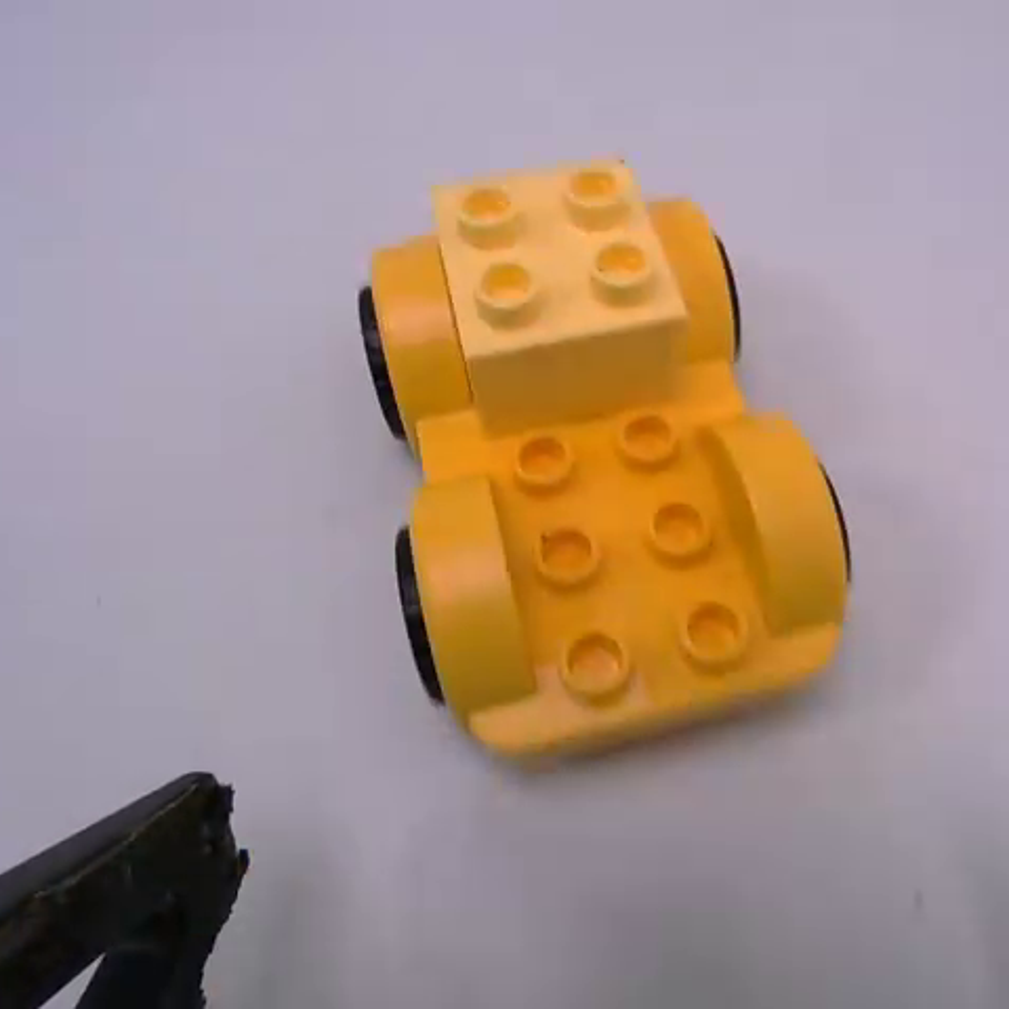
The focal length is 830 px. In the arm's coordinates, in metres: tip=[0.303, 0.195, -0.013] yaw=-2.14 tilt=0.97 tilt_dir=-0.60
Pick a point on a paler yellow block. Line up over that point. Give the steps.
Paler yellow block: at (562, 274)
Where the gripper would land: (627, 849)
Gap right in the image ~ -0.009 m
Gap up in the image ~ 0.072 m
Image right, in the arm's axes = (cos(yaw), sin(yaw)) = (cos(-2.14), sin(-2.14)) = (-0.539, -0.842)
Image up, in the arm's axes = (-sin(yaw), cos(yaw)) = (0.842, -0.539)
Move = gap right * image right + gap up * image up = -0.009 * (-0.539, -0.842) + 0.072 * (0.842, -0.539) = (0.065, -0.031) m
New position = tip + move = (0.303, 0.195) + (0.065, -0.031) = (0.368, 0.164) m
Distance to move = sqrt(0.065**2 + (-0.031)**2) = 0.072 m
Already lined up (within 0.02 m)? 0.072 >= 0.02, so no
